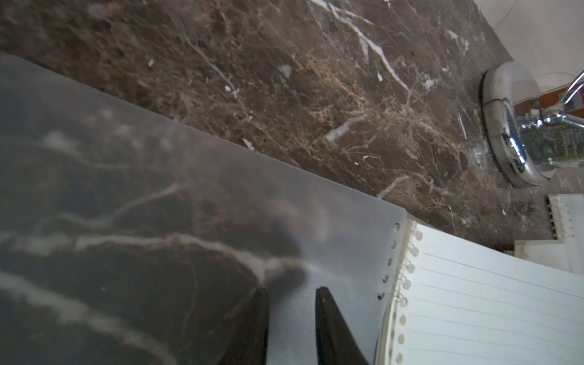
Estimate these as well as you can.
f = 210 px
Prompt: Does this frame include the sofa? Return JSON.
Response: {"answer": false}

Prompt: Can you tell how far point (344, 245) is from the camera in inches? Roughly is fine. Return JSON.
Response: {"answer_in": 5}

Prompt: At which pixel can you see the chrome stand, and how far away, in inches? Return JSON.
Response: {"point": [499, 123], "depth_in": 9}

